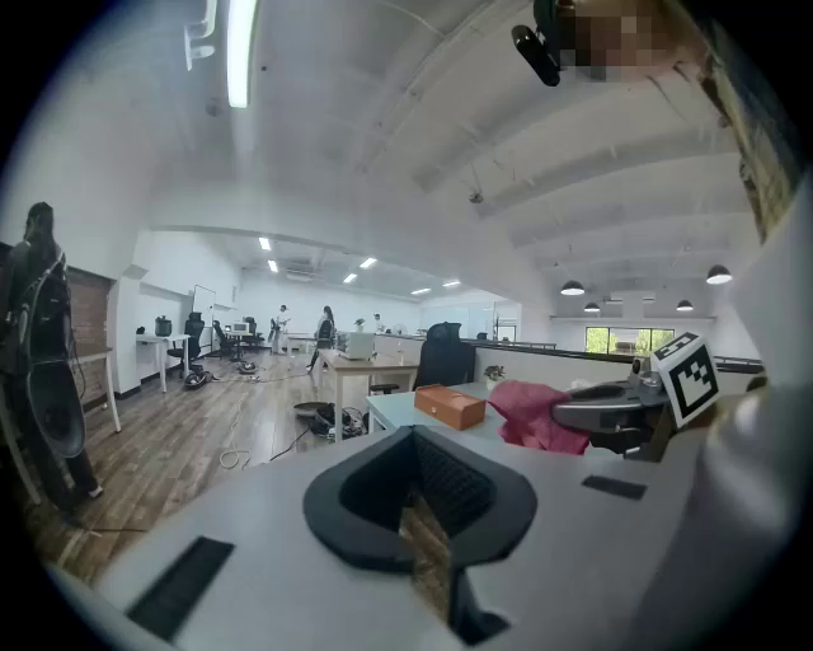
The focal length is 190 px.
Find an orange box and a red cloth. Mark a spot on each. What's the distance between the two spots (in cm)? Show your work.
Orange box: at (449, 404), depth ~ 61.7 cm
Red cloth: at (543, 412), depth ~ 19.4 cm
Offset in the image plane ~ 16.1 cm
Depth offset = 61.7 - 19.4 = 42.3 cm
Distance = sqrt(offset in the image plane**2 + depth offset**2) = sqrt(16.1**2 + 42.3**2) = 45.3 cm
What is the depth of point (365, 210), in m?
2.521
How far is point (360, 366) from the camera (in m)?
1.512
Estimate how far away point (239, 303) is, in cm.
465.5
